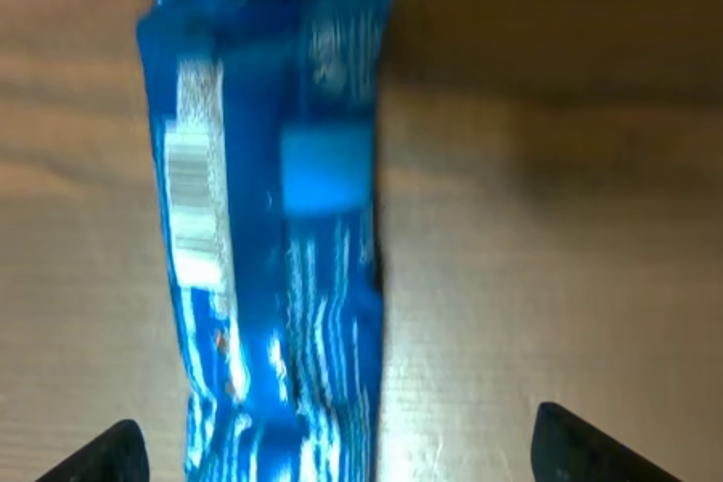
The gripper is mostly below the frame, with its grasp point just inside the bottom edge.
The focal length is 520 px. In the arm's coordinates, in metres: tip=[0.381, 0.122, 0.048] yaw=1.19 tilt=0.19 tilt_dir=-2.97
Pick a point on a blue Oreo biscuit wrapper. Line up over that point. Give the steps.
Blue Oreo biscuit wrapper: pixel (257, 55)
Going straight down, the gripper lands at: (341, 368)
Gap right in the picture: about -0.017 m
Gap up in the picture: about 0.073 m
Picture right, in the arm's axes = (cos(yaw), sin(yaw)) = (cos(1.19), sin(1.19)) = (0.372, 0.928)
Picture up, in the arm's axes = (-sin(yaw), cos(yaw)) = (-0.928, 0.372)
Move = gap right * picture right + gap up * picture up = -0.017 * (0.372, 0.928) + 0.073 * (-0.928, 0.372) = (-0.074, 0.011) m
New position = tip + move = (0.381, 0.122) + (-0.074, 0.011) = (0.307, 0.133) m
Distance to move = sqrt((-0.074)^2 + 0.011^2) = 0.075 m
Lined up already (within 0.02 m)? 0.075 >= 0.02, so no
